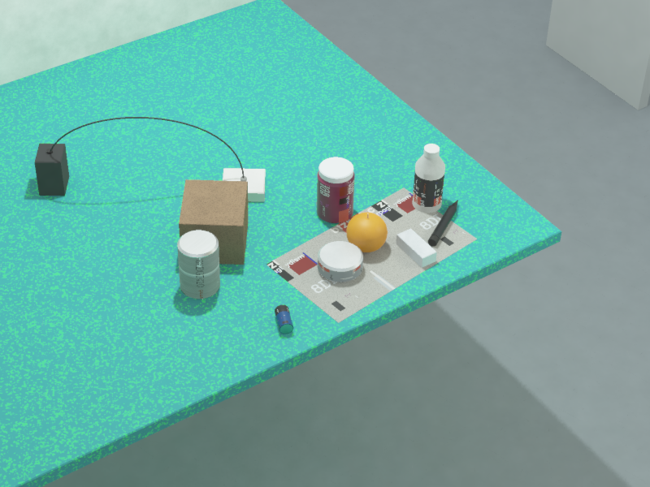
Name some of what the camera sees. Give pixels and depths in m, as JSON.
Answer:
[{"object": "can", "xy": [340, 261], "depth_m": 2.582}, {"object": "block", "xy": [416, 247], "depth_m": 2.631}]

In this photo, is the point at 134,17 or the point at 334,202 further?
the point at 134,17

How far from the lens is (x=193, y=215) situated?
257.8 centimetres

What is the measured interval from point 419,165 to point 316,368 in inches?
37.92

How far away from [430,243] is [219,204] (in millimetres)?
410

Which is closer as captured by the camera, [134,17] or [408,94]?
[134,17]

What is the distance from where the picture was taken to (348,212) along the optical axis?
2.708 m

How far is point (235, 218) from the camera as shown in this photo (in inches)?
101.31

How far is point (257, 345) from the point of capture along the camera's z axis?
2.465 m

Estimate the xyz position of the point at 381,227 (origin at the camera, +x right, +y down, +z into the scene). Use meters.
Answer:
(0.106, -0.030, 2.619)

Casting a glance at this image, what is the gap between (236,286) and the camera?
8.455 feet

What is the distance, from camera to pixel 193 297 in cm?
254.4

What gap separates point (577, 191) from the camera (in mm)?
4067

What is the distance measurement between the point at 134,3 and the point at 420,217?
0.879m

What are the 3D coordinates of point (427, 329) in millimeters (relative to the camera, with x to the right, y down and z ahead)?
(267, 225, 3624)

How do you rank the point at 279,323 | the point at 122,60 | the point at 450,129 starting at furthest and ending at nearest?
the point at 450,129 > the point at 122,60 > the point at 279,323

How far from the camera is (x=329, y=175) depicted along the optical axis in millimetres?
2645

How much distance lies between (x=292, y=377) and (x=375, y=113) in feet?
2.656
